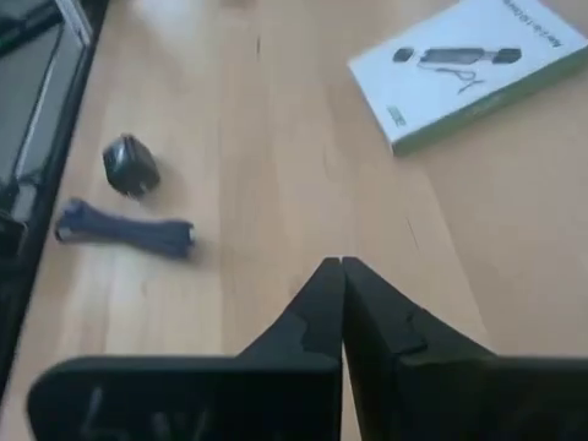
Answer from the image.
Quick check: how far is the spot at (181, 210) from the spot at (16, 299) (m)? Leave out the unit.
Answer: 0.163
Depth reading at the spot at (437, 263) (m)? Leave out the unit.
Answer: 0.204
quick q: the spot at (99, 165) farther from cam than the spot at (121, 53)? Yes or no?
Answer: no
